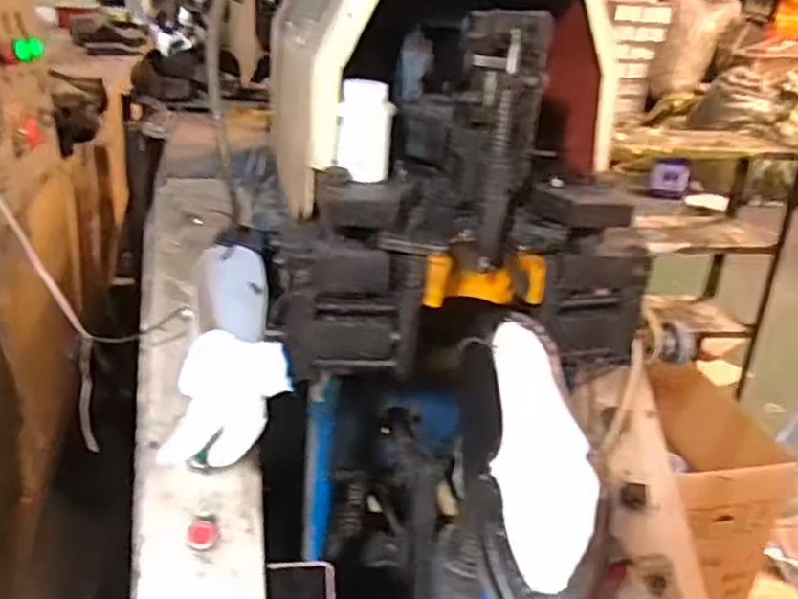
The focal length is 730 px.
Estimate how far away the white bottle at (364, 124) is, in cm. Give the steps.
Edges: (369, 80), (359, 182)
Real span ≈ 9.8 cm
Span in the image = √((369 - 359)² + (182 - 80)²) = 102 px
Distance from the camera = focal length × real span / span in the image = 730 × 9.8 / 102 = 70.1 cm
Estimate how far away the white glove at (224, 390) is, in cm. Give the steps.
Edges: (245, 340), (211, 469)
Real span ≈ 13.0 cm
Span in the image = √((245 - 211)² + (469 - 340)²) = 133 px
Distance from the camera = focal length × real span / span in the image = 730 × 13.0 / 133 = 71.4 cm
